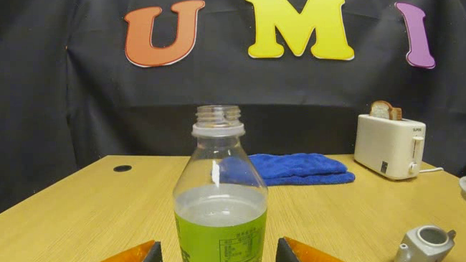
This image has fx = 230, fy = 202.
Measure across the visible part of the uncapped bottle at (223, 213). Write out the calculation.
Physical size: about 5.3 cm
Opposite edges: (176, 217), (267, 210)
Size in pixels = sqrt((267 - 176)^2 + (217 - 210)^2) = 91 px
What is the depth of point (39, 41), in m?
0.56
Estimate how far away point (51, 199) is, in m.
0.40
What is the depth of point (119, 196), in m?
0.43
